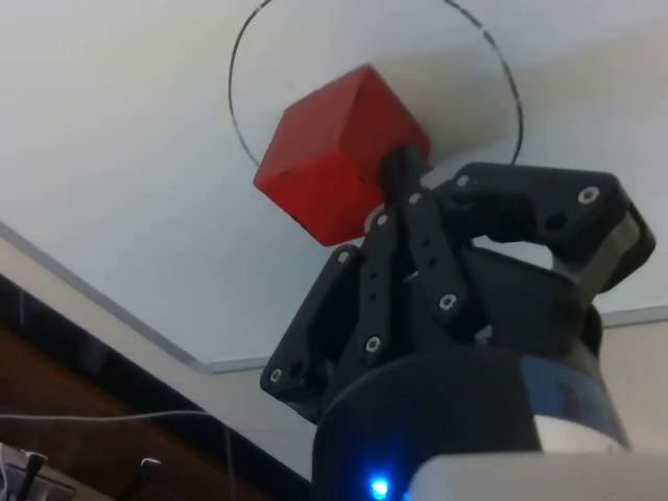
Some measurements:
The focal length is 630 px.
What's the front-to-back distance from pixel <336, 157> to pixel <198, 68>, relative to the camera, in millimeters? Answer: 66
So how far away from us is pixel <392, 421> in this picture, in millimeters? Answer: 113
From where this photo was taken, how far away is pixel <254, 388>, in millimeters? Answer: 588
